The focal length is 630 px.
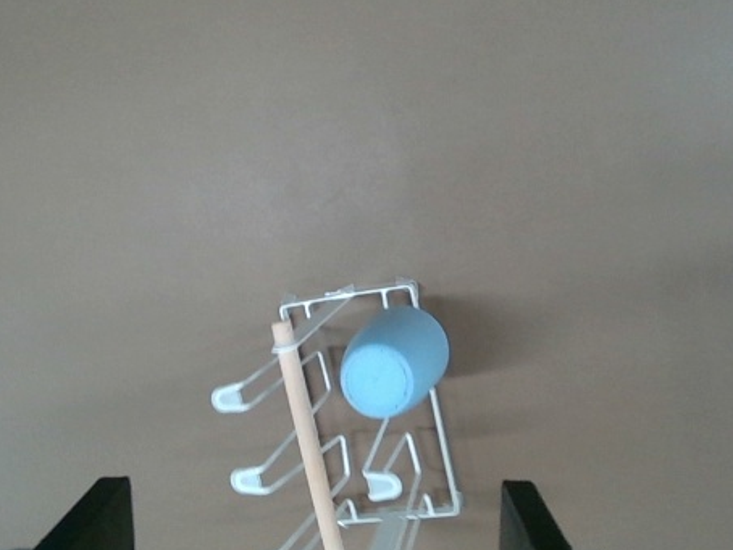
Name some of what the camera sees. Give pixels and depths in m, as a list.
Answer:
- cup holder (441,442): 0.598 m
- wooden rod (314,486): 0.439 m
- light-blue cup (396,360): 0.424 m

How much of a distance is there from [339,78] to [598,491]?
444 millimetres

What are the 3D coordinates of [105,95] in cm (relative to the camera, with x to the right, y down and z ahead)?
(-26.1, -17.9, 62.0)

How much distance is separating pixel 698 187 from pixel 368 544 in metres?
0.457

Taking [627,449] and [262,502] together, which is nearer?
[627,449]

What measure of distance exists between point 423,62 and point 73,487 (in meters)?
0.604

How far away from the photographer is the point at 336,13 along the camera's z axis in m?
0.555

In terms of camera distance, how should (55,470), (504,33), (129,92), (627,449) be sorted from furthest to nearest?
(55,470) > (129,92) > (627,449) > (504,33)

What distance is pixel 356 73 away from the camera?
0.560 meters

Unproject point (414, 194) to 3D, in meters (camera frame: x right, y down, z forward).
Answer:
(0.043, -0.073, 0.566)

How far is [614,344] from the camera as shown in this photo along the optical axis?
0.548m

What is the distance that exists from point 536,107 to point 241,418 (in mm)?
416

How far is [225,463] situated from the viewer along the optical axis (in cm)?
66.0

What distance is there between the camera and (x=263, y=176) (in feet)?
1.956

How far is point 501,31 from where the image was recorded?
1.726ft

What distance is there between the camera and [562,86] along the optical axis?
52.3 cm

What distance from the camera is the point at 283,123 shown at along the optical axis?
58.3 centimetres

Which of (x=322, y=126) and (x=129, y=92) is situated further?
(x=129, y=92)
